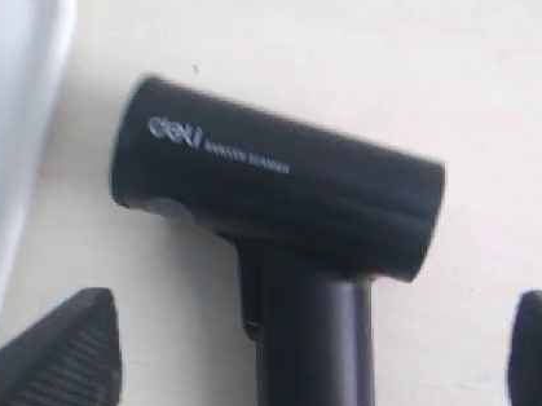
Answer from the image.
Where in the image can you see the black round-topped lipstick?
not in this picture
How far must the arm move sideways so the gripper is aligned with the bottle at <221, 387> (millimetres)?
not in this picture
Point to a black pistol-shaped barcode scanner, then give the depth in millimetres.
<278, 198>, 180 mm
